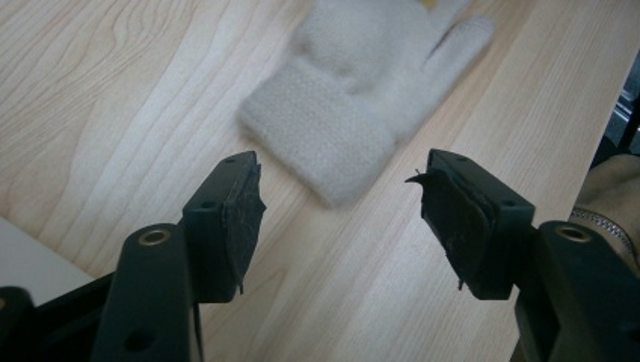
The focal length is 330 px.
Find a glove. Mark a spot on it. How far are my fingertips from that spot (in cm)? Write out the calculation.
Where the fingertips would meet: at (349, 199), depth ≈ 11.2 cm
Glove: at (366, 79), depth ≈ 17.8 cm
Ahead = object depth - fingertip depth = 17.8 - 11.2 = 6.6 cm
Right of the fingertips ≈ 1.5 cm
Down from the fingertips ≈ -6.2 cm
Distance = √(ahead² + right² + down²) = √(6.6² + 1.5² + (-6.2)²) = 9.2 cm
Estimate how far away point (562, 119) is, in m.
0.211
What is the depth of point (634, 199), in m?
0.216
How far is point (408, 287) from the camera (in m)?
0.170
